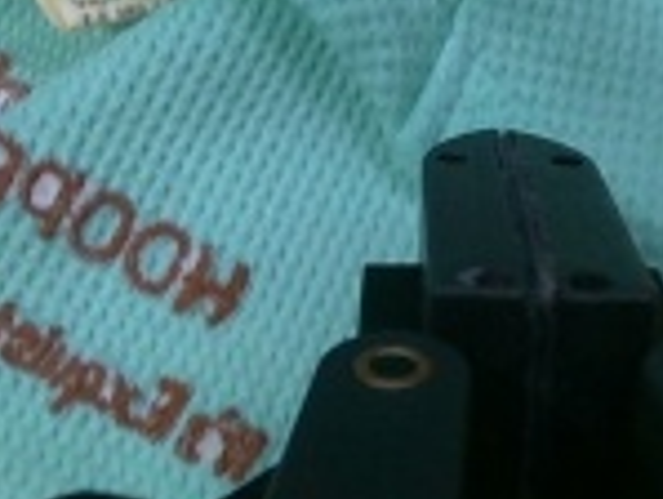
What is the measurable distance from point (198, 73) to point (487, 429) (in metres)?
0.049

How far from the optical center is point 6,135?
4.01 inches

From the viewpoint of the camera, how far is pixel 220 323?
9.8 centimetres

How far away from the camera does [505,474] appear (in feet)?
0.251

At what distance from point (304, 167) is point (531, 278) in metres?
0.035

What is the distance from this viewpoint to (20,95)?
0.110 meters

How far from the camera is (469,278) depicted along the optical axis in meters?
0.074

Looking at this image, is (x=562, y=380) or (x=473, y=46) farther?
(x=473, y=46)

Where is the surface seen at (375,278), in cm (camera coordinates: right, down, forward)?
(0.4, 0.2, 8.6)

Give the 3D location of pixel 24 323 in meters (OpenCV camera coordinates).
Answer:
(-0.030, 0.007, 0.100)

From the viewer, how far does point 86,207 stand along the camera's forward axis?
100mm

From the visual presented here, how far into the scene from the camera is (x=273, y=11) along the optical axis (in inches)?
4.09

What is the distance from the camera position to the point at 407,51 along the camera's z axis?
0.104 m

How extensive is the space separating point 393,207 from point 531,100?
21mm

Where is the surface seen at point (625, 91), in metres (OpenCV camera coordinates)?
(0.034, -0.018, 0.108)

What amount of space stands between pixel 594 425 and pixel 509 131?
3.3cm

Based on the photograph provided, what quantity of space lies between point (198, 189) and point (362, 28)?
24 mm

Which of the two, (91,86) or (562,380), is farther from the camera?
(91,86)

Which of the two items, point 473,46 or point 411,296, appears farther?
point 473,46

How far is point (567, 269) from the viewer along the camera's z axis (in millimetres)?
74

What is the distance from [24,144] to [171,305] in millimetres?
23
